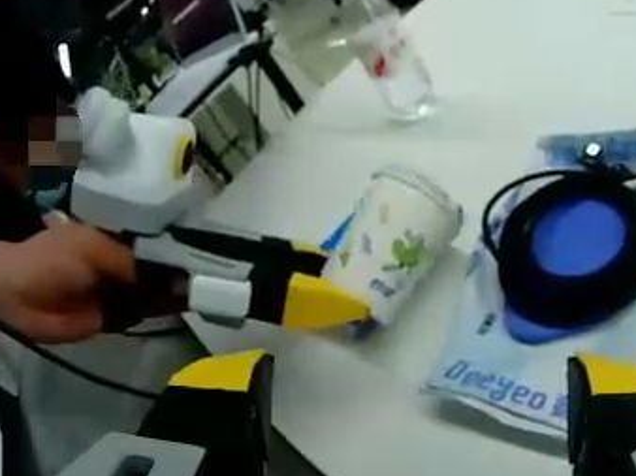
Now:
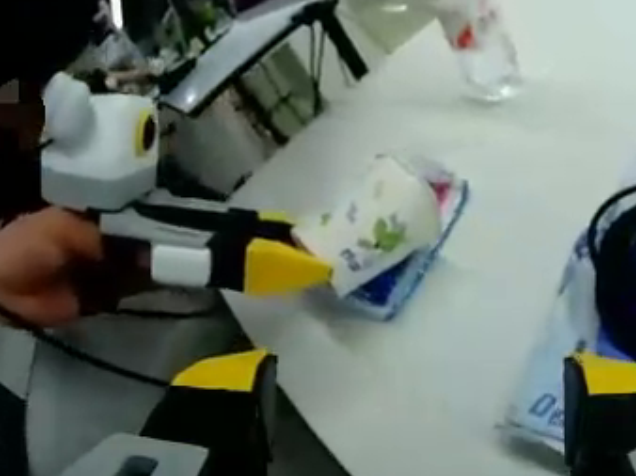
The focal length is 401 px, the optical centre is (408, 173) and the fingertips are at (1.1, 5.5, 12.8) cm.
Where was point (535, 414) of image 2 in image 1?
[449, 378]
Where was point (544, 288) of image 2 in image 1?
[457, 274]
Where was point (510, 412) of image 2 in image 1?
[430, 378]
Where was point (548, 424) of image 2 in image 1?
[461, 384]
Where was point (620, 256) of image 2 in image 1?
[516, 240]
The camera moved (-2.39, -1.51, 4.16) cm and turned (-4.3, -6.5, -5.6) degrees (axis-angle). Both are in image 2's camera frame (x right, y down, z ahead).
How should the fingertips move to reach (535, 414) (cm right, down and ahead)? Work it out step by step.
Match in image 1: (449, 378)
Lens distortion: too large to triangulate
Depth ≈ 15.5 cm
Right of the camera ≈ 5.9 cm
Down from the camera ≈ 11.2 cm
Offset = (right, down, depth) − fingertips = (5.9, 11.2, 15.5) − (1.1, 5.5, 12.8) = (4.8, 5.7, 2.7) cm
Would the fingertips close on that exact spot? no
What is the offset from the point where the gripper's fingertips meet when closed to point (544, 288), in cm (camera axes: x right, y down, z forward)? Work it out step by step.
Match in image 1: (457, 274)
Lens distortion: too large to triangulate
Depth ≈ 22.9 cm
Right of the camera ≈ 8.3 cm
Down from the camera ≈ 7.1 cm
Offset = (right, down, depth) − fingertips = (8.3, 7.1, 22.9) − (1.1, 5.5, 12.8) = (7.2, 1.6, 10.1) cm
Would the fingertips close on that exact spot? no
